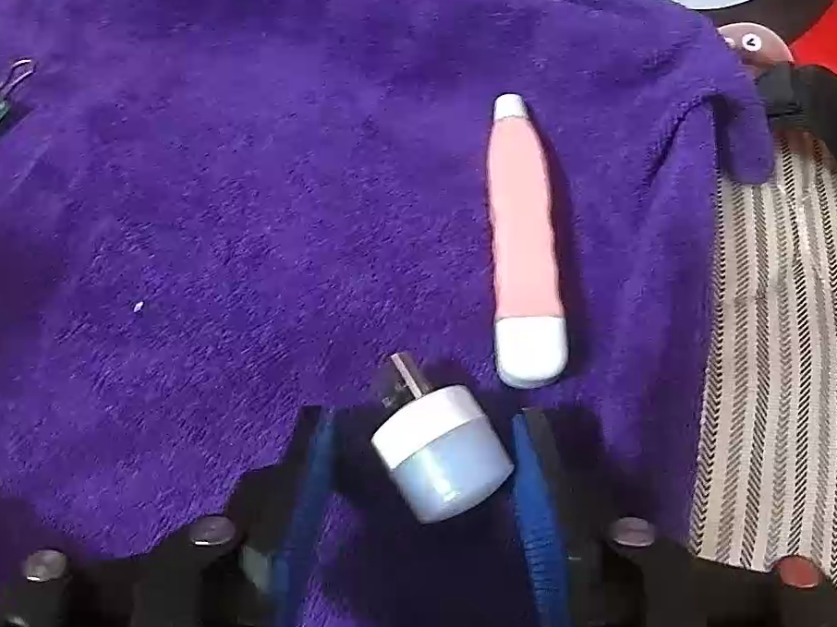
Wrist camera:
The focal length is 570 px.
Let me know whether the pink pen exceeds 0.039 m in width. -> no
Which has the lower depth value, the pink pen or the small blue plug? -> the small blue plug
